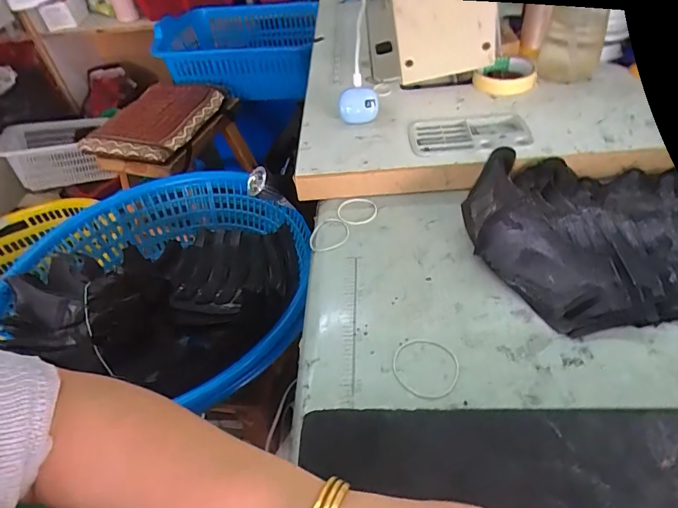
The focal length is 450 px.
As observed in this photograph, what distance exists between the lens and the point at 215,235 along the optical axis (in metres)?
0.915

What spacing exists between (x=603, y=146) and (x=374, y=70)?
389 mm

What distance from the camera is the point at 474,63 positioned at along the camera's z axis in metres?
0.640

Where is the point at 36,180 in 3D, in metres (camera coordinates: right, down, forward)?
(-0.940, -0.229, 1.392)

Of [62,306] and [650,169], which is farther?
[62,306]

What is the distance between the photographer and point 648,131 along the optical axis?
533 mm

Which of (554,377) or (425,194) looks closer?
(554,377)

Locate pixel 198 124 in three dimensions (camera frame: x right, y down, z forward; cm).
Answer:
(-36.8, -34.0, 116.9)

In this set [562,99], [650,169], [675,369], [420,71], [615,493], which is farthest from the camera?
[420,71]

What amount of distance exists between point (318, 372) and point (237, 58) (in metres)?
1.099

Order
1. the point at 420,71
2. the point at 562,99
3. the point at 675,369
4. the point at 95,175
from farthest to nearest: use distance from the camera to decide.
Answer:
the point at 95,175 → the point at 420,71 → the point at 562,99 → the point at 675,369

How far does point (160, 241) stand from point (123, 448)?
29.53 inches

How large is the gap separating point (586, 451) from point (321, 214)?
13.99 inches

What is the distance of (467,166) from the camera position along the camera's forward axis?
535 mm

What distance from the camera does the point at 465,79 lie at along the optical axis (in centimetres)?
67.4

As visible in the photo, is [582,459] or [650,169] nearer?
[582,459]

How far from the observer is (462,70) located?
2.173 ft

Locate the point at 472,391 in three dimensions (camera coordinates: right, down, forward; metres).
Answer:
(0.108, 0.112, 0.363)

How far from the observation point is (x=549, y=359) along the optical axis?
0.379m

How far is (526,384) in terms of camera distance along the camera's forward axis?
36.6cm

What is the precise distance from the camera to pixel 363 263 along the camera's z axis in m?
0.477

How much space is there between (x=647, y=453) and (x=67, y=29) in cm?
206.7

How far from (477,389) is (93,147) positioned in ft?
3.668
